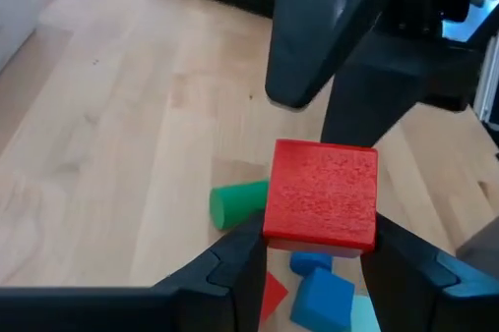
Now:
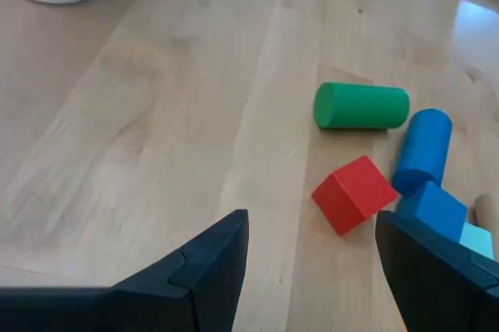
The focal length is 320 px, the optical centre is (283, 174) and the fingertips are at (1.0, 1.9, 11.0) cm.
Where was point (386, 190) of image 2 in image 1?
[278, 290]
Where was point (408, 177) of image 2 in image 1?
[302, 264]
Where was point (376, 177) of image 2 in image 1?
[270, 280]
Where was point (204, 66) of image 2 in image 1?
[95, 188]
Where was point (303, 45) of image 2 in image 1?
[196, 144]
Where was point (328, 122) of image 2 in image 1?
[222, 225]
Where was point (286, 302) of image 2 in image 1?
out of view
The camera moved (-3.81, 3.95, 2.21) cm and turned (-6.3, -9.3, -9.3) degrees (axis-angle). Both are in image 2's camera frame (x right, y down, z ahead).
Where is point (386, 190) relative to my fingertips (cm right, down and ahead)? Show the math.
In image 1: (278, 290)
Lens distortion: small
With the camera's turn undone = (278, 290) rotated by (6.3, 9.3, 9.3) degrees = (314, 254)
Disparity in x = 314 - 386 = -72 px
Pixels from centre = 314 - 283 = 31 px
Depth = (focal length * move right - pixels from centre * move ahead) / disparity = (320 * (-3.81) - 31 * 2.21) / (-72) = (-1219.2 - 68.51) / (-72) = -1287.71 / (-72) = 17.9 cm
Right of the camera = (x - centre x) * depth / focal length = (386 - 283) * 17.9 / 320 = 5.8 cm
Down from the camera = (y - centre y) * depth / focal length = (190 - 174) * 17.9 / 320 = 0.9 cm
From the fingertips = (right, down, depth) - fingertips = (5.8, 0.9, 17.9) - (1.0, 1.9, 11.0) = (4.8, -1.0, 6.9) cm
Would the fingertips close on that exact spot? no
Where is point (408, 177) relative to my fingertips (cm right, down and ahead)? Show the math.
In image 1: (302, 264)
Lens distortion: small
With the camera's turn undone = (302, 264) rotated by (6.3, 9.3, 9.3) degrees = (342, 235)
Disparity in x = 342 - 408 = -66 px
Pixels from centre = 342 - 283 = 59 px
Depth = (focal length * move right - pixels from centre * move ahead) / disparity = (320 * (-3.81) - 59 * 2.21) / (-66) = (-1219.2 - 130.39) / (-66) = -1349.59 / (-66) = 20.4 cm
Right of the camera = (x - centre x) * depth / focal length = (408 - 283) * 20.4 / 320 = 8.0 cm
Down from the camera = (y - centre y) * depth / focal length = (177 - 174) * 20.4 / 320 = 0.2 cm
From the fingertips = (right, down, depth) - fingertips = (8.0, 0.2, 20.4) - (1.0, 1.9, 11.0) = (7.0, -1.7, 9.4) cm
Would the fingertips close on that exact spot? no
